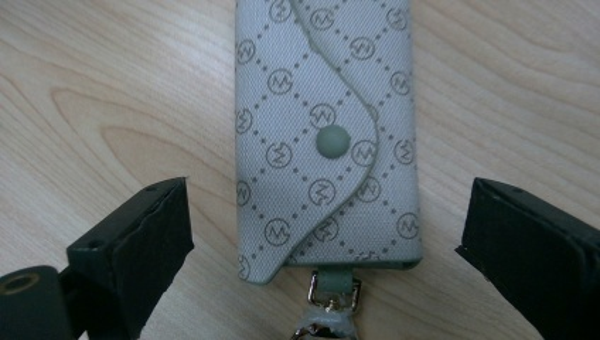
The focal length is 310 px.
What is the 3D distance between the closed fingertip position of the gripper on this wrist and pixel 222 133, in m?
0.048

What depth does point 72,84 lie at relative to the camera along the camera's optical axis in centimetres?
13.2

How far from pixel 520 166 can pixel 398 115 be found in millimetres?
59

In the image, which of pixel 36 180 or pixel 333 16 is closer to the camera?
pixel 333 16

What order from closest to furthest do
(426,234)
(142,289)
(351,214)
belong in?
(142,289) → (351,214) → (426,234)

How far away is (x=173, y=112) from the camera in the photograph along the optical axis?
12.8 cm

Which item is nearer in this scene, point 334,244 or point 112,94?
point 334,244

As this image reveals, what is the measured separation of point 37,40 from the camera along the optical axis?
134mm

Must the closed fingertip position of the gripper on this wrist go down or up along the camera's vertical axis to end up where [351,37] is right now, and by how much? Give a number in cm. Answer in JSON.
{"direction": "up", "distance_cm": 5.3}

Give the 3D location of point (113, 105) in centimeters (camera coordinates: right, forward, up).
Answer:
(-7.9, 13.0, 2.7)

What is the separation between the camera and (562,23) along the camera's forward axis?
12.4 cm

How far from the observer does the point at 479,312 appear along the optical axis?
0.116 m

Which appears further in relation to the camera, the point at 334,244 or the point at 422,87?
the point at 422,87

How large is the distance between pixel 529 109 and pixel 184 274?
0.152m

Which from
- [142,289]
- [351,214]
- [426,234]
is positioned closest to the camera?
[142,289]

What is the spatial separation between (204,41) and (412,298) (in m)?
0.134

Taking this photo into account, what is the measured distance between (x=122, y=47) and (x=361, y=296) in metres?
0.143

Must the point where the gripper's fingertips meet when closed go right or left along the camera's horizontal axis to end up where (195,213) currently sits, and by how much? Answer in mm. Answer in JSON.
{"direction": "left", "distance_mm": 51}

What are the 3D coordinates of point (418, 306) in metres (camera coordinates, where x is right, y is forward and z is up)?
(0.045, 0.117, -0.052)

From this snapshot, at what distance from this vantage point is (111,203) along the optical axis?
0.414 ft

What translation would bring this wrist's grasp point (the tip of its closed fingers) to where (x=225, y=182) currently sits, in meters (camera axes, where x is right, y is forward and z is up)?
(-0.039, 0.012, 0.002)

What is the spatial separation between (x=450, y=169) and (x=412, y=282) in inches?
1.84

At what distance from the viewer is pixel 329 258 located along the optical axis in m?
0.100

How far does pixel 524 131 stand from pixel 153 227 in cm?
13.6

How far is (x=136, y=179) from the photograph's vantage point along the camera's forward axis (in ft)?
0.416

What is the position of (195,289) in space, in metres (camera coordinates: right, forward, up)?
(-0.041, 0.121, -0.047)

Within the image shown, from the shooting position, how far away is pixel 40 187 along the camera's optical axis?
128mm
